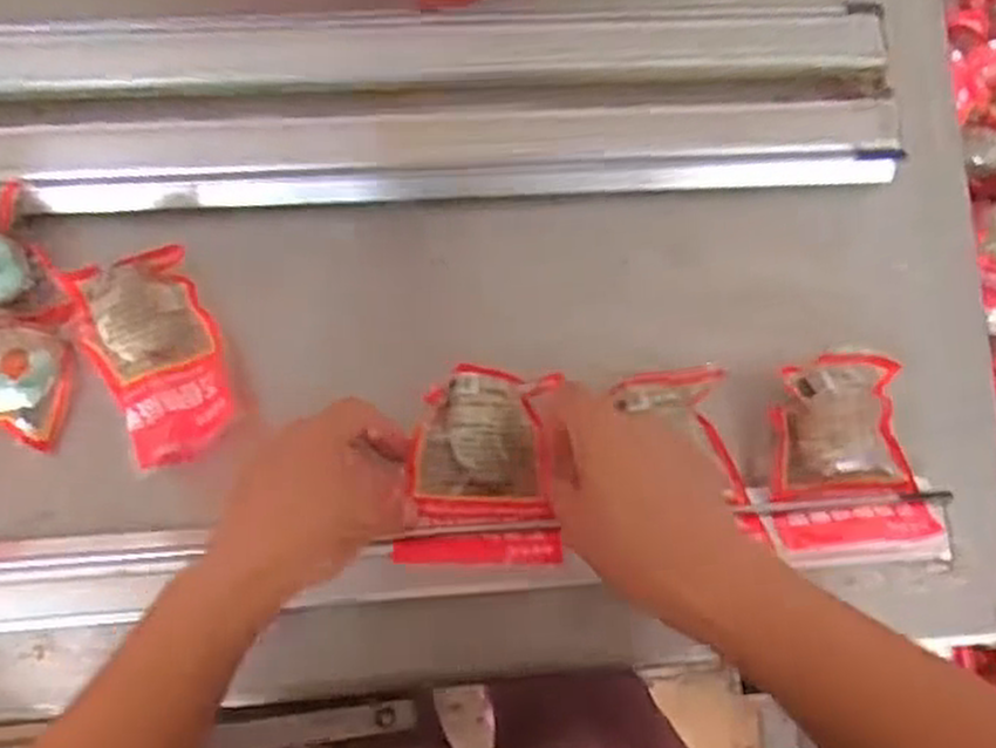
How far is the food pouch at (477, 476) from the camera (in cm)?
51.2
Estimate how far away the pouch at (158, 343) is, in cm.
50.8
